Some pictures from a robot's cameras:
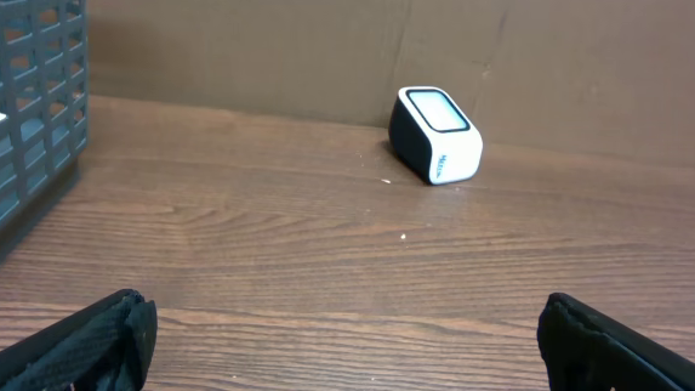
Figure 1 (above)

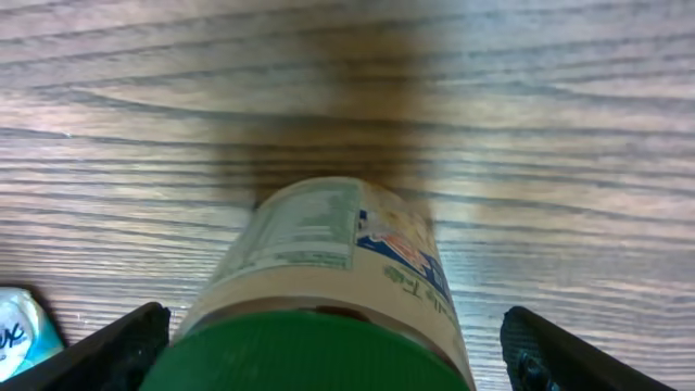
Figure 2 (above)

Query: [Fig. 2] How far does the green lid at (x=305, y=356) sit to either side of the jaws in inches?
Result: Looks like 0.2 in to the left.
